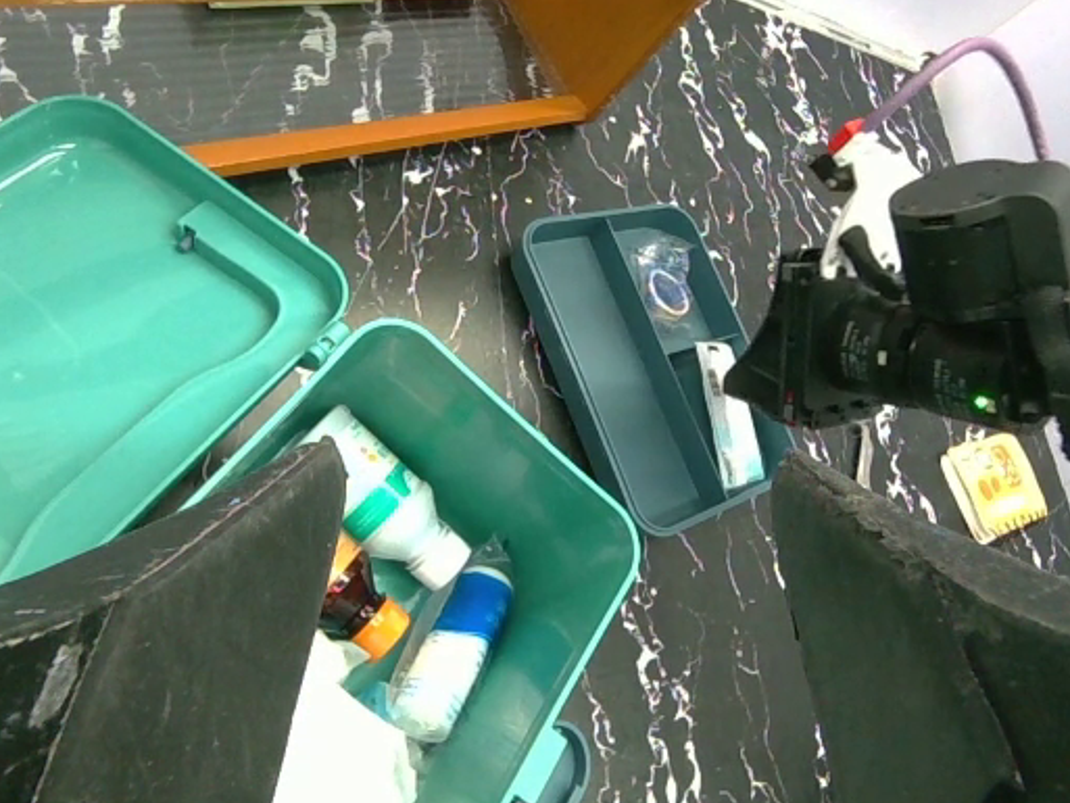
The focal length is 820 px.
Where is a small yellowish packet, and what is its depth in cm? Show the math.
Location: (991, 480)
Edge pixels: (974, 439), (1014, 533)
Span in pixels = √((1014 - 974)² + (533 - 439)²) = 102 px
True span ≈ 8.5 cm
Depth = focal length · true span / span in pixels = 820 · 8.5 / 102 = 68.3 cm
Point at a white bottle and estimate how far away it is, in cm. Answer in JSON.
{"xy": [384, 493], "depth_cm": 38.7}
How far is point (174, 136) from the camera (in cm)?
44.8
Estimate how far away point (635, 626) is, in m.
0.484
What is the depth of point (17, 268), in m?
0.319
